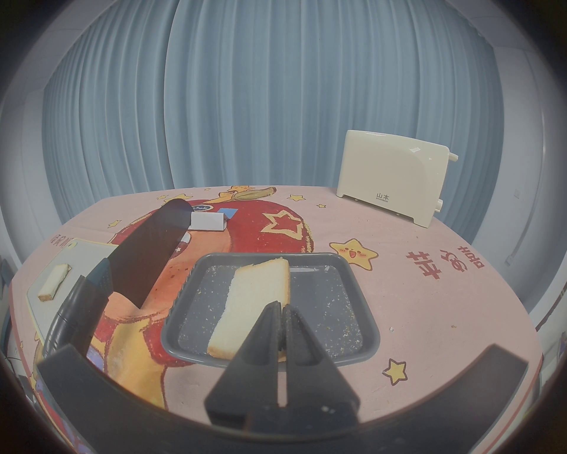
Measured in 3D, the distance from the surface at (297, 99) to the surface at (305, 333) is 96cm.
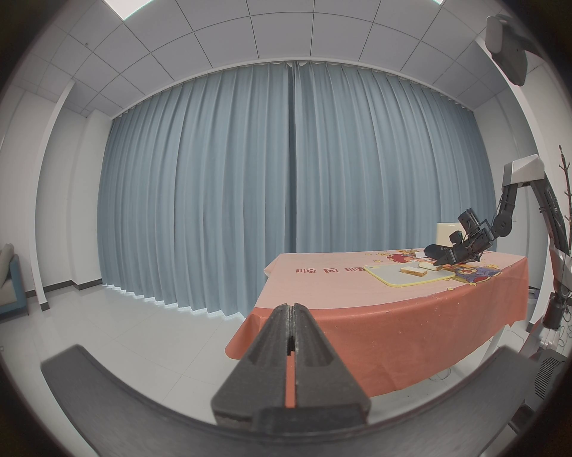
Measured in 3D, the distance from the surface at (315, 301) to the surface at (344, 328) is 8cm.
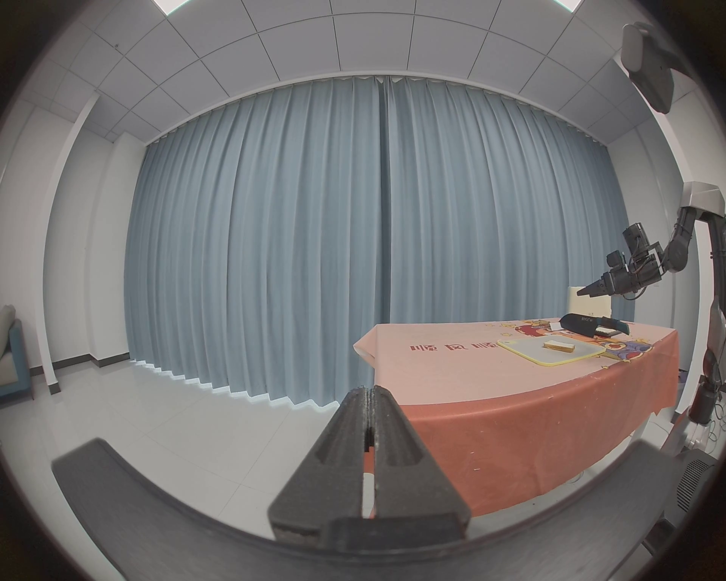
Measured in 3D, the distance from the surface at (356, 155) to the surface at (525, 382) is 157cm.
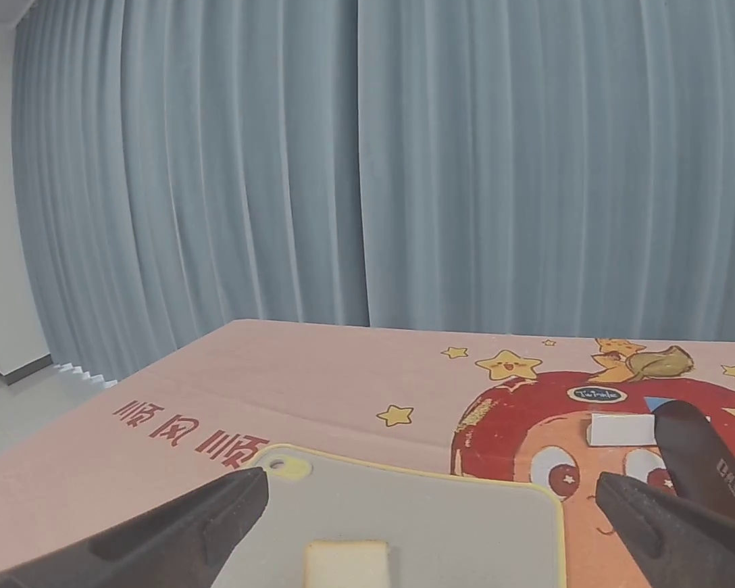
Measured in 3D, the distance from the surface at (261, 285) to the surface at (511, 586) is 128cm.
